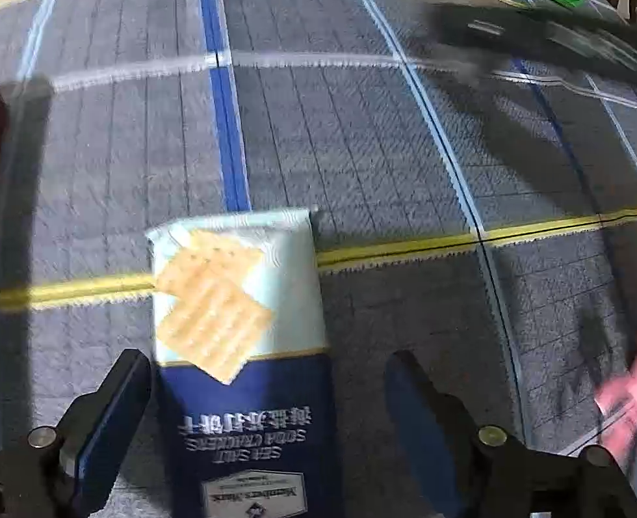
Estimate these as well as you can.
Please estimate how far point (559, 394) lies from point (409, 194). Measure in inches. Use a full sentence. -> The distance from point (559, 394) to point (409, 194) is 4.8 inches.
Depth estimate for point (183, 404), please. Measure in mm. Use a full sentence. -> Point (183, 404) is at a depth of 120 millimetres.
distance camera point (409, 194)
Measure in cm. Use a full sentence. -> Looking through the camera, point (409, 194) is about 17.4 centimetres away.
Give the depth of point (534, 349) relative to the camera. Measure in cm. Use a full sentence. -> Point (534, 349) lies at roughly 16.3 centimetres from the camera.
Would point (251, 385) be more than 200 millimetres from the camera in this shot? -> no
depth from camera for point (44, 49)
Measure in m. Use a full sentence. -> Looking through the camera, point (44, 49) is about 0.164 metres away.
